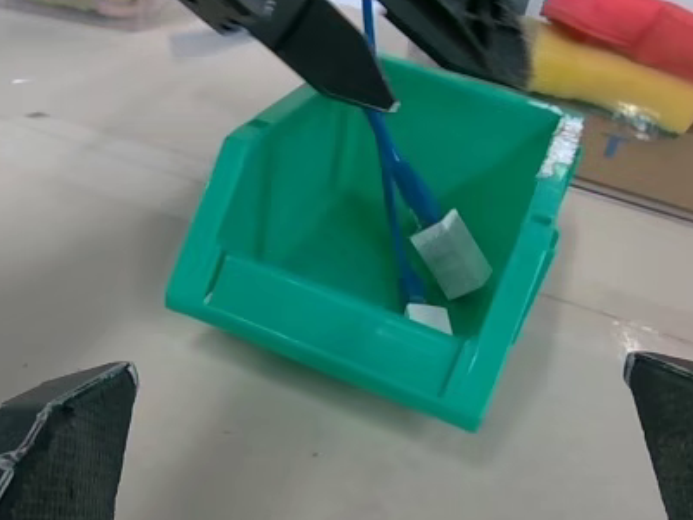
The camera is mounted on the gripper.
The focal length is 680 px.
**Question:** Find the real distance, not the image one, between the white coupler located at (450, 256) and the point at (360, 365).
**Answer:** My estimate is 8.2 centimeters.

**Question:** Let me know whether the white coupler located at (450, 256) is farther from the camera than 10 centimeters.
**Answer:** yes

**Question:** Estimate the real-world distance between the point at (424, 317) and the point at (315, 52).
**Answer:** Roughly 10.6 centimeters in a straight line.

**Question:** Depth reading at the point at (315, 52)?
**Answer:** Around 22.1 centimeters.

